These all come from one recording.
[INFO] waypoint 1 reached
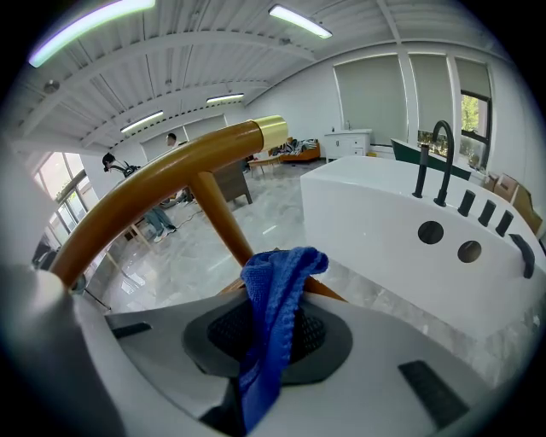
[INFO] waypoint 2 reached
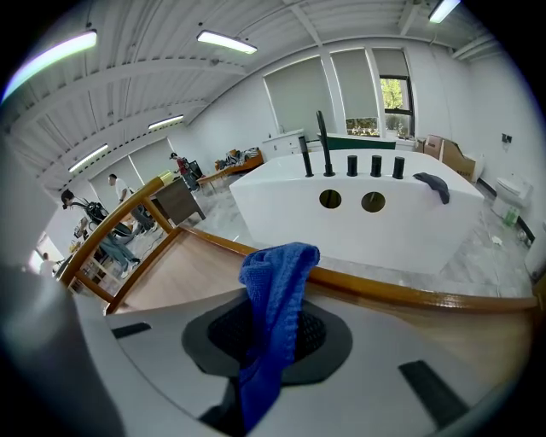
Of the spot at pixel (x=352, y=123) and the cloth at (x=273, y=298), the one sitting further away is the spot at pixel (x=352, y=123).
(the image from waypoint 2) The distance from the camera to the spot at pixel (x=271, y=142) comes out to 9.8 feet.
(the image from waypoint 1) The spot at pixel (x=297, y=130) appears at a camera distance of 10.9 feet.
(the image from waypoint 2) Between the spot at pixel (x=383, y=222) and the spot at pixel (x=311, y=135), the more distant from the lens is the spot at pixel (x=311, y=135).
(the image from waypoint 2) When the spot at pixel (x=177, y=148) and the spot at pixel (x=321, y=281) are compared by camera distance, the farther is the spot at pixel (x=177, y=148).
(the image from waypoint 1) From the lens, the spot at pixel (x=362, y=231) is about 1.9 feet away.
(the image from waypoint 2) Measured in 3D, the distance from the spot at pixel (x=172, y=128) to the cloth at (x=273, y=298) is 20.7 feet.
